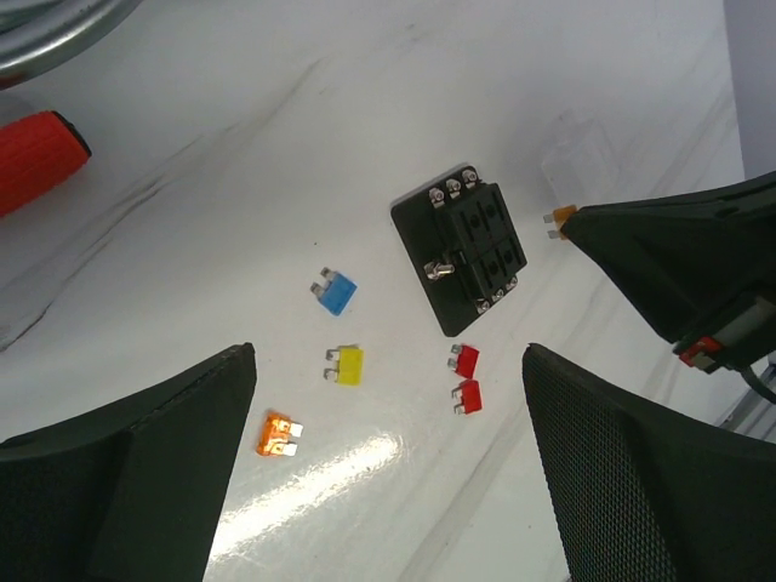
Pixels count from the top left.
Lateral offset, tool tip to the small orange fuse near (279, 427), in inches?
1.8 in to the left, roughly.
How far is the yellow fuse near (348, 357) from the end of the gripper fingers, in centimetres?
approx 9.8 cm
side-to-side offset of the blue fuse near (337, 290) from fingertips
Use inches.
It comes to 0.8 in to the left.
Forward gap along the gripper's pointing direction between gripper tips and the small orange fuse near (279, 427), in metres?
Estimated 0.013 m.
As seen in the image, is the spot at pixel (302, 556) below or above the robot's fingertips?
The spot at pixel (302, 556) appears below the robot's fingertips in the image.
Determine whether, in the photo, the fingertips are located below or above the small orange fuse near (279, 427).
The fingertips appear above the small orange fuse near (279, 427) in the photo.
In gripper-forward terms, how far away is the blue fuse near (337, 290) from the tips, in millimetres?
The blue fuse near (337, 290): 75 mm.
